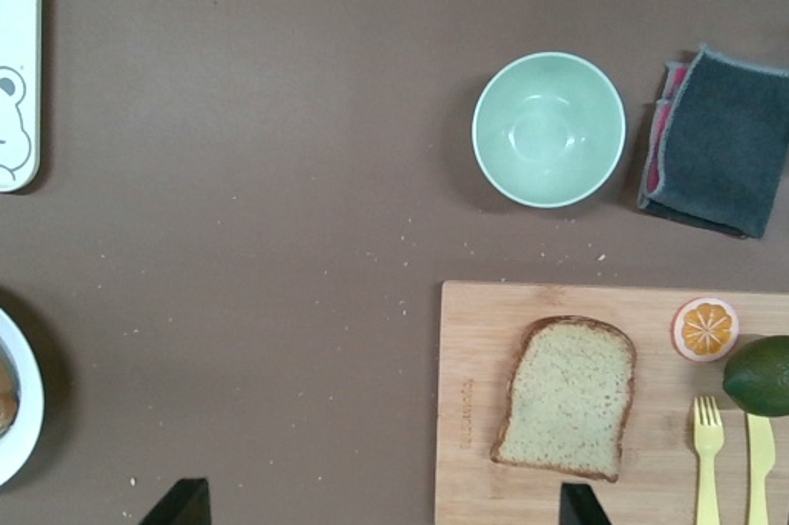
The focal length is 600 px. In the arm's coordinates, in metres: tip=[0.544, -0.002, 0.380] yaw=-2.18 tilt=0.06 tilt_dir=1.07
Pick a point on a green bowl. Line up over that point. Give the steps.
Green bowl: pixel (550, 124)
Where the gripper would land: (437, 295)
Gap right in the picture: about 0.098 m
Gap up in the picture: about 0.149 m
Picture right, in the arm's axes = (cos(yaw), sin(yaw)) = (cos(-2.18), sin(-2.18)) = (-0.572, -0.820)
Picture up, in the arm's axes = (-sin(yaw), cos(yaw)) = (0.820, -0.572)
Move = gap right * picture right + gap up * picture up = 0.098 * (-0.572, -0.820) + 0.149 * (0.820, -0.572) = (0.066, -0.166) m
Goal = tip + move = (0.544, -0.002) + (0.066, -0.166) = (0.610, -0.168) m
Length of the move = sqrt(0.066^2 + (-0.166)^2) = 0.179 m
Lined up before the move (within 0.02 m)? 0.179 >= 0.02, so no
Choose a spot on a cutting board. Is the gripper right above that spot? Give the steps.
Cutting board: pixel (481, 496)
Where the gripper would land: (437, 295)
Gap right in the picture: about 0.040 m
Gap up in the picture: about -0.190 m
Picture right, in the arm's axes = (cos(yaw), sin(yaw)) = (cos(-2.18), sin(-2.18)) = (-0.572, -0.820)
Picture up, in the arm's axes = (-sin(yaw), cos(yaw)) = (0.820, -0.572)
Move = gap right * picture right + gap up * picture up = 0.040 * (-0.572, -0.820) + (-0.190) * (0.820, -0.572) = (-0.179, 0.076) m
Goal = tip + move = (0.544, -0.002) + (-0.179, 0.076) = (0.365, 0.074) m
Length of the move = sqrt((-0.179)^2 + 0.076^2) = 0.194 m
Lined up (within 0.02 m)? 0.194 >= 0.02, so no
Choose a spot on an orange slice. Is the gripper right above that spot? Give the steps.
Orange slice: pixel (707, 323)
Where the gripper would land: (437, 295)
Gap right in the picture: about 0.237 m
Gap up in the picture: about -0.024 m
Picture right, in the arm's axes = (cos(yaw), sin(yaw)) = (cos(-2.18), sin(-2.18)) = (-0.572, -0.820)
Picture up, in the arm's axes = (-sin(yaw), cos(yaw)) = (0.820, -0.572)
Move = gap right * picture right + gap up * picture up = 0.237 * (-0.572, -0.820) + (-0.024) * (0.820, -0.572) = (-0.155, -0.181) m
Goal = tip + move = (0.544, -0.002) + (-0.155, -0.181) = (0.389, -0.183) m
Length of the move = sqrt((-0.155)^2 + (-0.181)^2) = 0.238 m
Lined up (within 0.02 m)? 0.238 >= 0.02, so no
